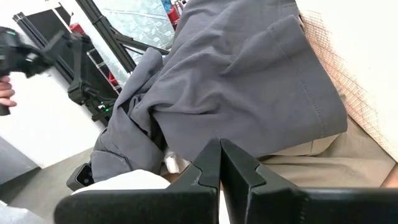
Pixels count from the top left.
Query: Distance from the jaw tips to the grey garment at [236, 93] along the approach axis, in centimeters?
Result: I'd say 12.9 cm.
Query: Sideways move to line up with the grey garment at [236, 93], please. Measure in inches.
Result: 1.1 in to the right, more or less.
